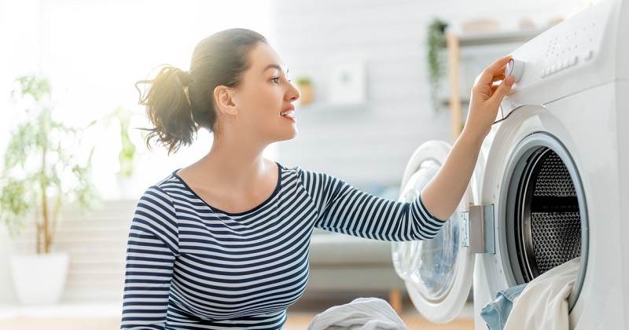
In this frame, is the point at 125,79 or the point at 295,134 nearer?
the point at 295,134

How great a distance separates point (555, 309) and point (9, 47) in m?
4.48

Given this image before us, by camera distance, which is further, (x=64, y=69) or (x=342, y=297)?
(x=64, y=69)

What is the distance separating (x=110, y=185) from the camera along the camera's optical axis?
4570 millimetres

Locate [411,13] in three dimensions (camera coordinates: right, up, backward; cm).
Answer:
(67, 104, -407)

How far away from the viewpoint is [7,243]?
14.1 feet

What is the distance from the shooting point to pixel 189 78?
1.38m

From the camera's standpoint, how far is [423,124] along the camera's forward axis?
4.03 metres

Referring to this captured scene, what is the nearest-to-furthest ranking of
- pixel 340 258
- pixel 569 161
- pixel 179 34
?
pixel 569 161, pixel 340 258, pixel 179 34

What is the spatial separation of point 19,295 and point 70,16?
2.17 meters

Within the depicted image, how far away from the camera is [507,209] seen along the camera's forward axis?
4.08ft

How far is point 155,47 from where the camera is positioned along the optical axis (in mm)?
4629

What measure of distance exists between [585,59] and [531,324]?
0.45 m

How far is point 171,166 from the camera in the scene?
4551 mm

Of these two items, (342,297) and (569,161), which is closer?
(569,161)

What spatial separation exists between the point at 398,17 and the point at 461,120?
2.76ft

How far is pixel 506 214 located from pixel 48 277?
3.64 m

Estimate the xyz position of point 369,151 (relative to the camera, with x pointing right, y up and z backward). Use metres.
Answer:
(0.38, 0.10, -4.11)

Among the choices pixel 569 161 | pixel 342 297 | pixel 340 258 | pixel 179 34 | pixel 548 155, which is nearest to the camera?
pixel 569 161

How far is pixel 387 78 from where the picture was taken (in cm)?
409

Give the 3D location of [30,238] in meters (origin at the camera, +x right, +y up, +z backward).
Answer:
(-2.10, -0.54, -4.39)

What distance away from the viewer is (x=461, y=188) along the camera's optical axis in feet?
4.21

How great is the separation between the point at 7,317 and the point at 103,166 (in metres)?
1.36
